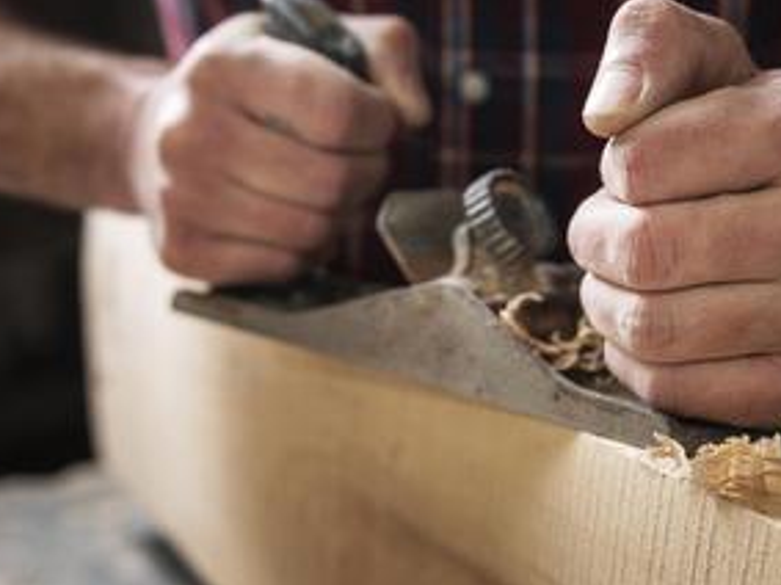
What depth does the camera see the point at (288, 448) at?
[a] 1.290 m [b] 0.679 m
[b] 0.679 m
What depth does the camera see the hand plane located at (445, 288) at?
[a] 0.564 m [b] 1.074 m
[a] 0.564 m
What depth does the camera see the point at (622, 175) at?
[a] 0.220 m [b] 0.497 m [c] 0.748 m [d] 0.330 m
[b] 0.497 m
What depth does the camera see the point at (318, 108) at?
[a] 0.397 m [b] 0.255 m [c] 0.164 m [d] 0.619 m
[d] 0.619 m
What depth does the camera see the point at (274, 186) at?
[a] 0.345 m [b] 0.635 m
[b] 0.635 m
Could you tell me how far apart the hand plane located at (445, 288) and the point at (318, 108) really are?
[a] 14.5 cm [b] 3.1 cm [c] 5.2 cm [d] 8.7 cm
[d] 8.7 cm
